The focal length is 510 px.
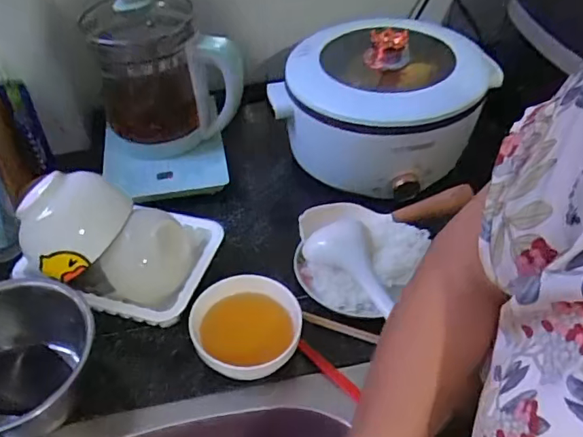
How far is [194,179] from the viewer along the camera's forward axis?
723 millimetres

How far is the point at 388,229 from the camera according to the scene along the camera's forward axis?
2.061ft

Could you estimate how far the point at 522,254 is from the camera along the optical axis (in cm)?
30.6

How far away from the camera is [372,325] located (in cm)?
56.2

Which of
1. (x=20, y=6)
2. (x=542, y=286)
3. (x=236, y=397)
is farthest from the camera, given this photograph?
(x=20, y=6)

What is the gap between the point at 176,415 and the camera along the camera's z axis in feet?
1.612

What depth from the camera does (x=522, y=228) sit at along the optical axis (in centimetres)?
30.1

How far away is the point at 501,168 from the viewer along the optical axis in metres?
0.324

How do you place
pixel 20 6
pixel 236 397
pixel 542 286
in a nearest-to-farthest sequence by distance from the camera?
pixel 542 286 → pixel 236 397 → pixel 20 6

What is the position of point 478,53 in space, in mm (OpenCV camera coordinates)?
(231, -202, 704)

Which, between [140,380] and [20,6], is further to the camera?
[20,6]

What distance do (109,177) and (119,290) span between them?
0.683 ft

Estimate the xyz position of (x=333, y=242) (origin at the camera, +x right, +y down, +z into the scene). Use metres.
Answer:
(0.046, 0.031, 0.600)

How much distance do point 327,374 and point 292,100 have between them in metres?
0.347

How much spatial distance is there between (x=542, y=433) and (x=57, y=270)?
46.4 cm

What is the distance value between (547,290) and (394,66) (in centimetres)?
48.2

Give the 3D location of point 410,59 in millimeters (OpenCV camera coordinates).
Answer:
(151, -202, 717)

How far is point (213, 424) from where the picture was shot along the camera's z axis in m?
0.497

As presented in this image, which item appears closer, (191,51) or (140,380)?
(140,380)

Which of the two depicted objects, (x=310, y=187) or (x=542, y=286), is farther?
(x=310, y=187)

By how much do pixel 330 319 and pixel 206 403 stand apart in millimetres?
169

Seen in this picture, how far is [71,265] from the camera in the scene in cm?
51.7

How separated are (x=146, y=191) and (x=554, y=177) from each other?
1.805 ft
